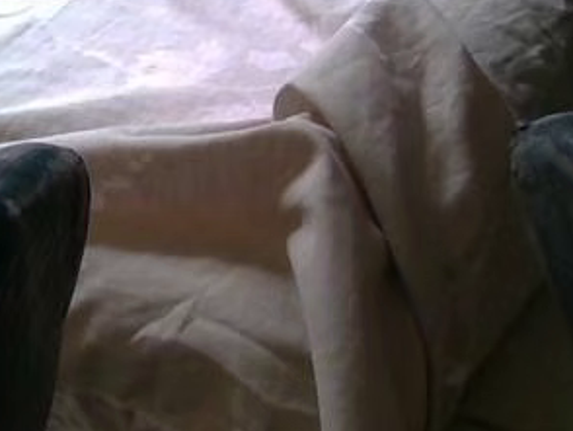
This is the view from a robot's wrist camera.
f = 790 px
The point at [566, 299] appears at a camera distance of 9 cm.
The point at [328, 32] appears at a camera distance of 42 cm.
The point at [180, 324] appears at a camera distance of 31 cm.
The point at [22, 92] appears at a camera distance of 43 cm.
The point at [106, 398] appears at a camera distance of 34 cm.
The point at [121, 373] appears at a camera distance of 33 cm.
